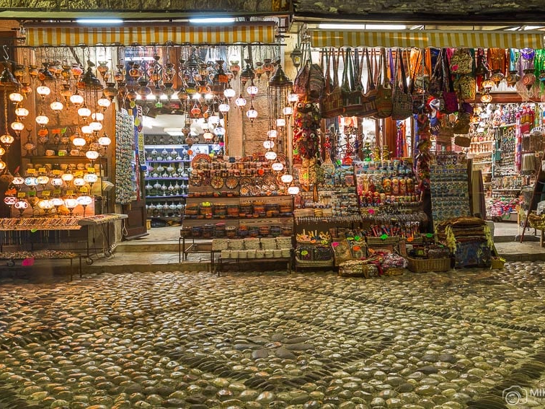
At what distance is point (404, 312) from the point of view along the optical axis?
16.6 ft

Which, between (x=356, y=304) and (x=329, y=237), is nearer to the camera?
(x=356, y=304)

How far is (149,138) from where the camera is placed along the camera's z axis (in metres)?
15.7

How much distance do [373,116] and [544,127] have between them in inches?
264

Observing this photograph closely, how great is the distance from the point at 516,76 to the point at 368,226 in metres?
3.73

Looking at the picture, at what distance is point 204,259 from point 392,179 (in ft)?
13.6

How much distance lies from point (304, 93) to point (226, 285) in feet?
11.4

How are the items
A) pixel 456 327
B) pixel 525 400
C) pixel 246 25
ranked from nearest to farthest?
pixel 525 400
pixel 456 327
pixel 246 25

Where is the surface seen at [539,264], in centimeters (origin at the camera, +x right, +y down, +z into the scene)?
(481, 108, 782)

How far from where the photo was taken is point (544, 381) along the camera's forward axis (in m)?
3.22

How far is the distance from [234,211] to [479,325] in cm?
516

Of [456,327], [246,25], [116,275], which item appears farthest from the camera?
[116,275]

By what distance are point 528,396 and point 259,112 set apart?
849 cm

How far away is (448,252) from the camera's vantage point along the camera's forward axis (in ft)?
24.5

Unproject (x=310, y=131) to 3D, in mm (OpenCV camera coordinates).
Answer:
(715, -1374, 8262)

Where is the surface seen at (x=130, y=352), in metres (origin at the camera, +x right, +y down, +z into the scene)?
(-1.30, 1.36, 4.05)

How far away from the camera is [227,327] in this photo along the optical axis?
470 centimetres

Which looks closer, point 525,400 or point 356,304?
point 525,400

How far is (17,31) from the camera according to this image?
9113mm

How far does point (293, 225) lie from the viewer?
8189mm

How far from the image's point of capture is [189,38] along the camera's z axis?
213 inches

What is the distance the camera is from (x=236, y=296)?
6.00 metres

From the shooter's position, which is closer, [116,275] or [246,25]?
[246,25]
